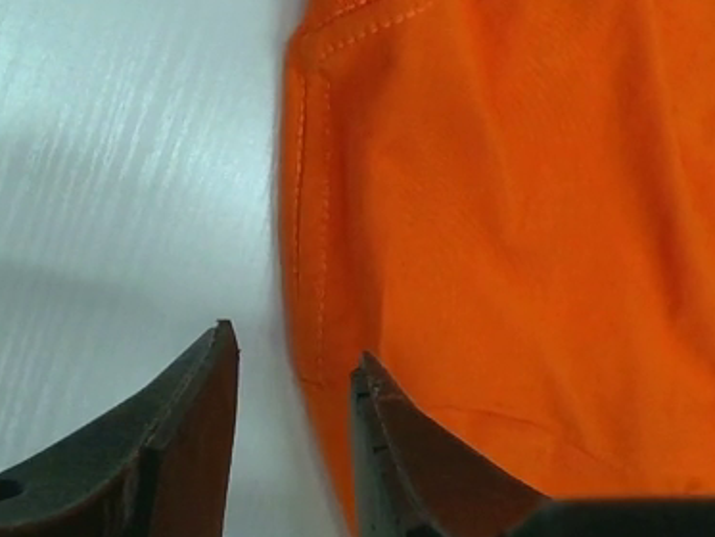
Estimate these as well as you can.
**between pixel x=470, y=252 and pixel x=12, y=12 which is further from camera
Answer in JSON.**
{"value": "pixel x=470, y=252"}

